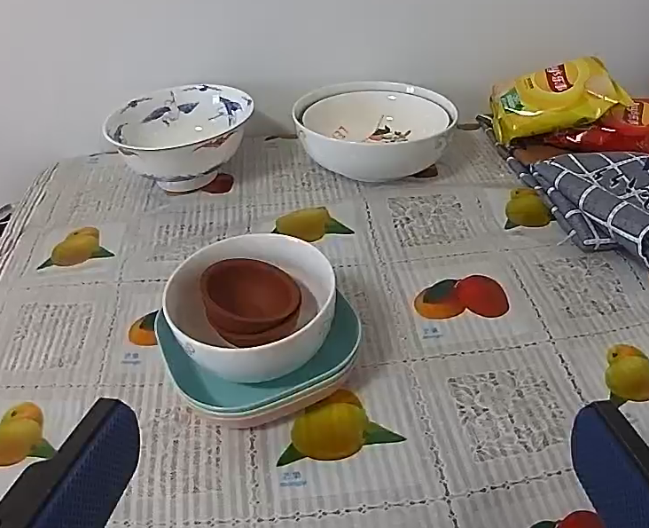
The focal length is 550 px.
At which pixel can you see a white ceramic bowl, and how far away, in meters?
[258,362], 0.338 meters

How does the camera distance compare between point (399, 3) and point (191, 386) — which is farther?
point (399, 3)

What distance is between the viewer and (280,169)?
2.142 ft

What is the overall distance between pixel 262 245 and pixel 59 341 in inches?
7.96

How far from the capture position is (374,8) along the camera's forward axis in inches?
25.82

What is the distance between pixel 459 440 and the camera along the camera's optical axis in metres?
0.354

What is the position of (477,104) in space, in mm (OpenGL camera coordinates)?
(222, 233, -752)

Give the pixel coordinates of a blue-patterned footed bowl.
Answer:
(179, 133)

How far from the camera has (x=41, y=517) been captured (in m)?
0.074

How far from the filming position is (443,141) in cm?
57.8

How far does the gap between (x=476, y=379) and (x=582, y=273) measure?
17.5 centimetres

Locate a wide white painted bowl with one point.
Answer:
(376,133)

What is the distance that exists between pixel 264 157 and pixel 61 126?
0.300 meters

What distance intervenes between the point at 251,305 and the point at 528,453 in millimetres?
221

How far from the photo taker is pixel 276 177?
0.640m

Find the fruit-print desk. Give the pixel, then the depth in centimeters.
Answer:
(454, 524), 30.5 centimeters

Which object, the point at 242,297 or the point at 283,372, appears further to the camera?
the point at 242,297

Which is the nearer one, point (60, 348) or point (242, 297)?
point (242, 297)

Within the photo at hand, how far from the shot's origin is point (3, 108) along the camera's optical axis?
2.152ft

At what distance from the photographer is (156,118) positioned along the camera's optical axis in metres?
0.663

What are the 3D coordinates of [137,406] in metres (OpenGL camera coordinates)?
(-0.141, -0.107, -0.385)
